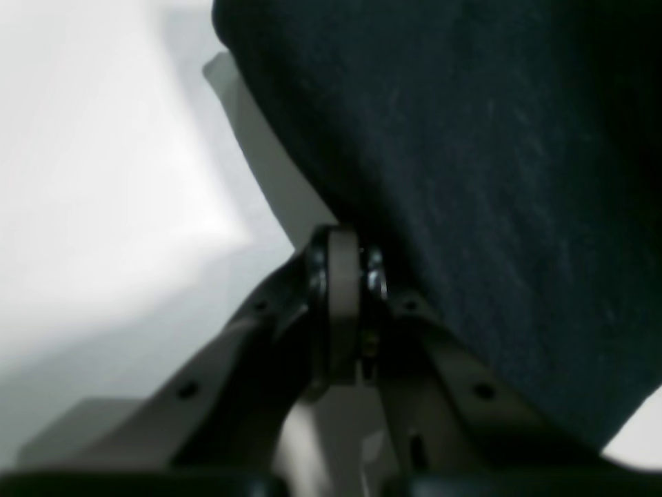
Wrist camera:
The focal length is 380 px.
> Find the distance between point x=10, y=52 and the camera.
10.4 cm
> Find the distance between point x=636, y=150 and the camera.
16.0 cm
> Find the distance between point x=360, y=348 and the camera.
9.9 cm
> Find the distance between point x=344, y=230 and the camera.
10.2 cm
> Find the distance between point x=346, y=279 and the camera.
9.5 cm
